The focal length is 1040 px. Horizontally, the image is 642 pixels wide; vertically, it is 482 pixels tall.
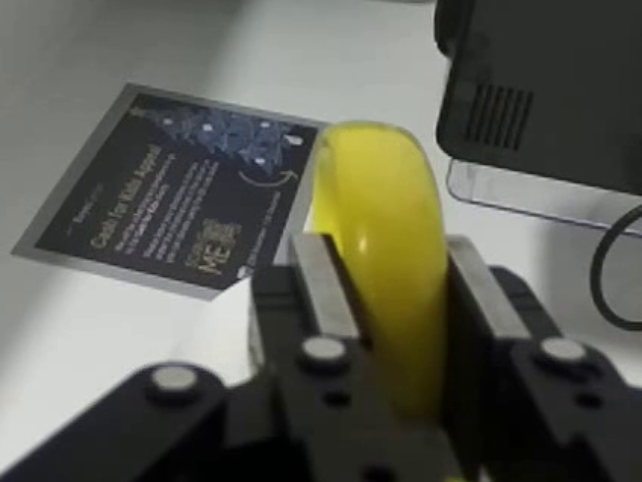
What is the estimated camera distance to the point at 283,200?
0.967 m

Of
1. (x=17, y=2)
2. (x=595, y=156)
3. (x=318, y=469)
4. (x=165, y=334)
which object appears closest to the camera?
(x=318, y=469)

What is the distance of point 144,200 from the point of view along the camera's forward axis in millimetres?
934

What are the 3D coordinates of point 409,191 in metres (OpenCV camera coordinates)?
(0.013, -0.008, 0.165)

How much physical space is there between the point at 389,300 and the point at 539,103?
0.544 metres

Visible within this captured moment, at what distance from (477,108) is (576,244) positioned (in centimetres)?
30.9

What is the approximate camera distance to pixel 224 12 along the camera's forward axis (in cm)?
125.7

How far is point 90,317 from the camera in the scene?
80.4cm

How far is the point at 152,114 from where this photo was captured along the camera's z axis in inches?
41.30

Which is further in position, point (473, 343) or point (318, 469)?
point (473, 343)

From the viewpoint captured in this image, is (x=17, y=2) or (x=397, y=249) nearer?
(x=397, y=249)

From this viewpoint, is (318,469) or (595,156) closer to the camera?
(318,469)

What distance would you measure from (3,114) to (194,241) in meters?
0.267

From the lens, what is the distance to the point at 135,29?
47.09 inches

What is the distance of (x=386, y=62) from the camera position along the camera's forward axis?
3.972 ft

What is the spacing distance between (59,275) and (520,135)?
1.260ft

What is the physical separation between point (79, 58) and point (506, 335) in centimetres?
104.5

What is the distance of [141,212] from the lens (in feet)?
3.009

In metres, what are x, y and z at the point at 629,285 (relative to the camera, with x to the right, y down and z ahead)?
(0.222, 0.031, 0.802)

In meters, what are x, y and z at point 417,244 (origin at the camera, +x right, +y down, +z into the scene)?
(0.014, 0.000, 0.160)

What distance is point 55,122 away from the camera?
1012 mm

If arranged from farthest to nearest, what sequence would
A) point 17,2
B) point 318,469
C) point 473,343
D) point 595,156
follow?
point 17,2 → point 595,156 → point 473,343 → point 318,469

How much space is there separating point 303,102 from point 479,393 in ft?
3.236
